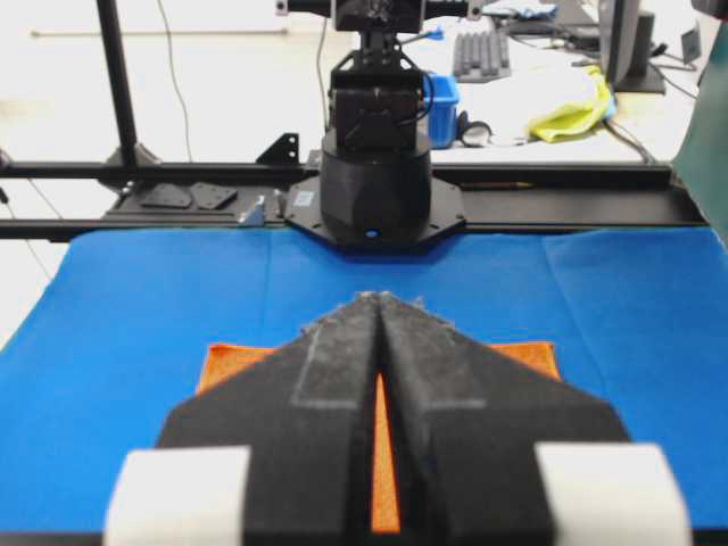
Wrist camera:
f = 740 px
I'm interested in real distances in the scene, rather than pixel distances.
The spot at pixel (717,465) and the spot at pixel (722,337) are 152 mm apart.
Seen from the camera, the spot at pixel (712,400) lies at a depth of 541 mm.
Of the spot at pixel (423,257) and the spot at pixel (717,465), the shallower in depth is the spot at pixel (717,465).
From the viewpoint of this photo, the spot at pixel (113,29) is 776 mm away.
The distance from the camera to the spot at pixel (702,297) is 650 mm.
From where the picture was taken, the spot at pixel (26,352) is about 583 mm away.
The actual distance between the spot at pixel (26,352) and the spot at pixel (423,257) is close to 352 mm.
